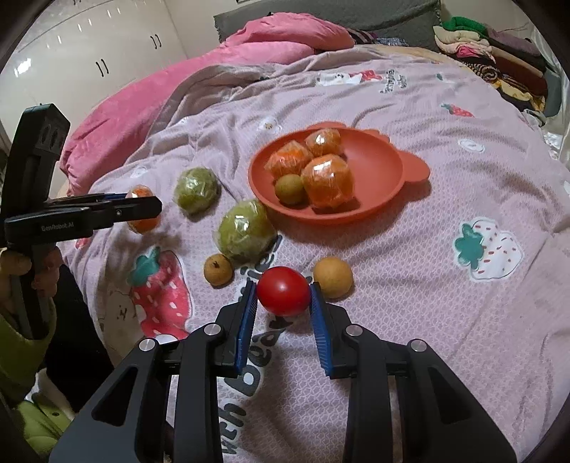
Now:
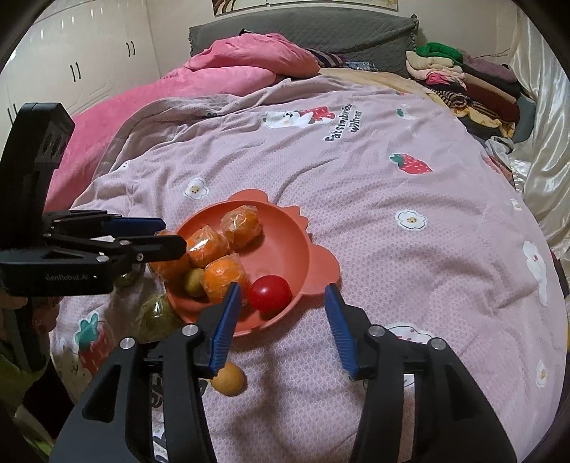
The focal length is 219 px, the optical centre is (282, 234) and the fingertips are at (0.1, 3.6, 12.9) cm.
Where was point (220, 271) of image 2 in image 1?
[324, 162]
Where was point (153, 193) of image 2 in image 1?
[226, 130]
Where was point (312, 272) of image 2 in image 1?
[407, 167]
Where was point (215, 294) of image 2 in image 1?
[323, 181]
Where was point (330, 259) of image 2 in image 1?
[418, 160]
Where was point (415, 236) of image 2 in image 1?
[478, 155]
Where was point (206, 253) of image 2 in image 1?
[299, 160]
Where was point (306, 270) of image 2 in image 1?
[400, 167]
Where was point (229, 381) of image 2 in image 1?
[338, 278]
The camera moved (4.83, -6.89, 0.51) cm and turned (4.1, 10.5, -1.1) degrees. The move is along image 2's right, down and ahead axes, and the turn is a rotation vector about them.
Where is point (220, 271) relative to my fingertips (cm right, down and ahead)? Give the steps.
In image 1: (324, 162)
Lens distortion: small
Without the rotation = (324, 162) rotated by (-4.1, -10.5, 1.1) degrees = (284, 181)
Shift in y = 181 - 271 = -90 px
Pixels from centre = 181 - 234 = -53 px
Depth = (focal length * move down - pixels from centre * move ahead) / shift = (219 * (-6.89) - (-53) * 0.51) / (-90) = (-1508.91 - (-27.03)) / (-90) = -1481.88 / (-90) = 16.5 cm
Right of the camera ≈ -4.8 cm
Down from the camera ≈ 2.8 cm
From the fingertips = (right, down, depth) - fingertips = (-4.8, 2.8, 16.5) - (0.1, 3.6, 12.9) = (-4.9, -0.8, 3.6) cm
Would the fingertips close on that exact spot? no
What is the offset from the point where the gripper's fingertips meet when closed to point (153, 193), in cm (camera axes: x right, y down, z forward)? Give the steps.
In image 1: (226, 130)
Lens distortion: too large to triangulate
Depth by eye ≈ 25.6 cm
Right of the camera ≈ -17.5 cm
Down from the camera ≈ -5.6 cm
From the fingertips = (right, down, depth) - fingertips = (-17.5, -5.6, 25.6) - (0.1, 3.6, 12.9) = (-17.6, -9.2, 12.7) cm
Would the fingertips close on that exact spot? no
